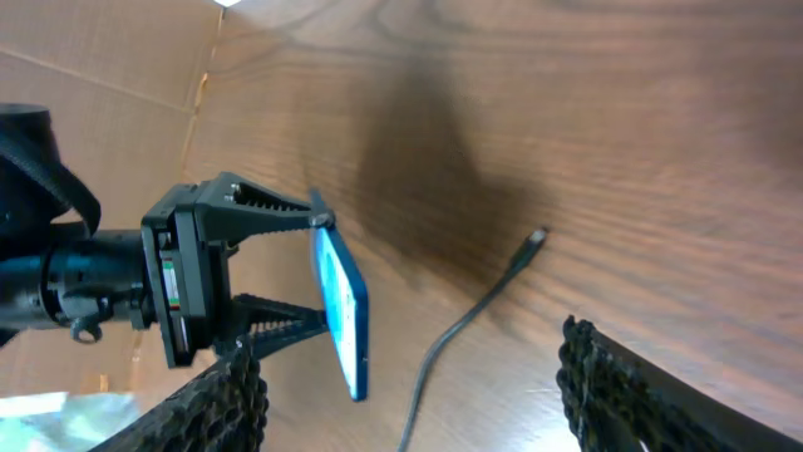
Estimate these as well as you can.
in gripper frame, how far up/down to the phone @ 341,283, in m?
0.050 down
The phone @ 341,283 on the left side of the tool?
yes
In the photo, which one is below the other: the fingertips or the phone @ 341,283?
the fingertips
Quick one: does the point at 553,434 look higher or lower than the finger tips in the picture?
lower
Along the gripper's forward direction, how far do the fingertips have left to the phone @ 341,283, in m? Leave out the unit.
0.116
